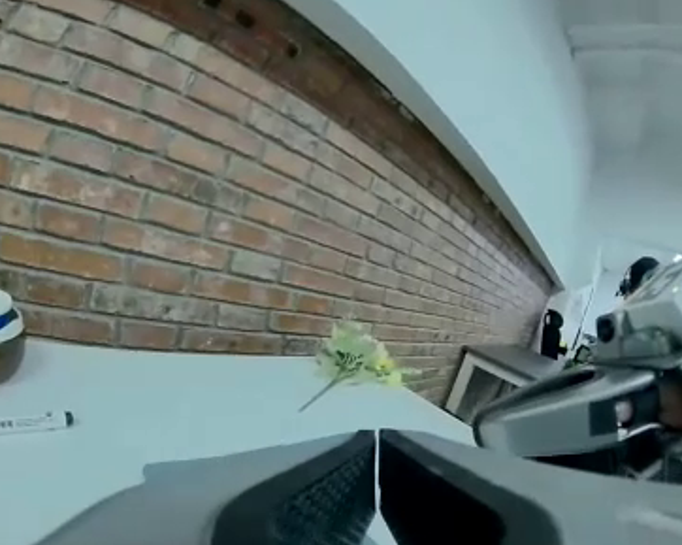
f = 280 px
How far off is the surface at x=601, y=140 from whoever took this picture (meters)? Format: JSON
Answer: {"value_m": 2.244}
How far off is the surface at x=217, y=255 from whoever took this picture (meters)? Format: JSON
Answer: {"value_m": 0.566}
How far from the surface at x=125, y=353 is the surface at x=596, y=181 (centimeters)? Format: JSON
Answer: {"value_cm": 391.1}
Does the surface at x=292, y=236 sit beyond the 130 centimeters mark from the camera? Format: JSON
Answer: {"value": false}
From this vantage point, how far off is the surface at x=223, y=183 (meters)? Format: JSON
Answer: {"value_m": 0.544}
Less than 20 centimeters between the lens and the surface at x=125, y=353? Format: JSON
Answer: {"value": false}
